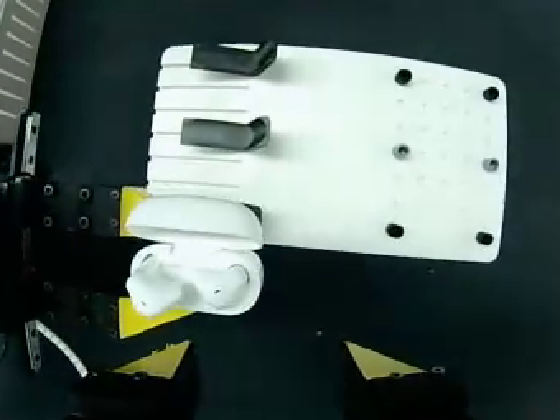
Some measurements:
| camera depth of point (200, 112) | 10.6 inches |
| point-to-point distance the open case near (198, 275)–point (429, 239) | 7.9 inches |
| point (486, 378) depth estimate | 10.4 inches |
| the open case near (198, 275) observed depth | 4.7 inches |
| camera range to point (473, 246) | 10.0 inches |
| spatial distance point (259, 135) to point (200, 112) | 2.7 inches |
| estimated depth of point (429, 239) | 10.1 inches |
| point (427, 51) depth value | 10.1 inches |
